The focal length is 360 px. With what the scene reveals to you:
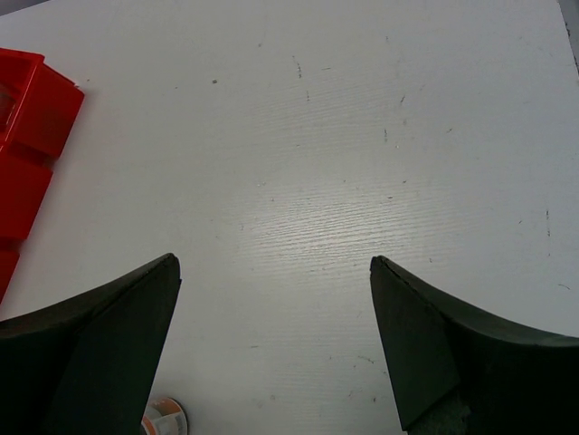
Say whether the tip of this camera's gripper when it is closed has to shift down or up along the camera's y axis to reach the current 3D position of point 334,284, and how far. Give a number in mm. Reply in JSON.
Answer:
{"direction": "down", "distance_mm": 46}

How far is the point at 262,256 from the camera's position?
387 mm

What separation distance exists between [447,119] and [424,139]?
3.1 cm

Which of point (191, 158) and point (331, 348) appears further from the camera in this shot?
point (191, 158)

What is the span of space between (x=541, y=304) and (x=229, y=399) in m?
0.31

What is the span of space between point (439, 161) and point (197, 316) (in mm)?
306

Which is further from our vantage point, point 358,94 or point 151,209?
point 151,209

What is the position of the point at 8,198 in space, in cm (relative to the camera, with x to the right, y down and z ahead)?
(-35.6, -3.1, 44.3)

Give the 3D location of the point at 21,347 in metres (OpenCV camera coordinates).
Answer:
(-0.046, 0.021, 0.060)

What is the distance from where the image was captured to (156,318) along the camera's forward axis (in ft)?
0.40

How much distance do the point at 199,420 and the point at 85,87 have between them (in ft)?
1.55

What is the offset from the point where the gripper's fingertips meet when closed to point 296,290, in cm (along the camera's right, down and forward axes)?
(1.3, 5.4, 22.1)

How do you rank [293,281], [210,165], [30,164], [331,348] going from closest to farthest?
[331,348] → [293,281] → [210,165] → [30,164]

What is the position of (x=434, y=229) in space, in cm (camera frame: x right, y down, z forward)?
(14.2, 0.7, 34.7)

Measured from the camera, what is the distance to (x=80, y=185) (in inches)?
18.68

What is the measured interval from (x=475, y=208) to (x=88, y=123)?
0.50 m

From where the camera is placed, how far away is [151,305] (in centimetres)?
11.8

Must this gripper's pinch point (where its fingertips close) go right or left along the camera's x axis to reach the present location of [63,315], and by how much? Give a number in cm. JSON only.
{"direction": "left", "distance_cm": 4.6}

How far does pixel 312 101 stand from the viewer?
40.9 cm

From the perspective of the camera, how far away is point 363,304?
350mm

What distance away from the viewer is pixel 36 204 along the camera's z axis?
0.48 m

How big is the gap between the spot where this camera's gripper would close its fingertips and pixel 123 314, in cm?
6.6

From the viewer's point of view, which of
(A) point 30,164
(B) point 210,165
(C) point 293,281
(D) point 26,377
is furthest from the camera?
(A) point 30,164

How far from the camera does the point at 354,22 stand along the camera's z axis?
1.365ft

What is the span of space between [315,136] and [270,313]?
0.20 m

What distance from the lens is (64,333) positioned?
7.2 cm

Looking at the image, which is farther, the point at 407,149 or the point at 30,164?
the point at 30,164
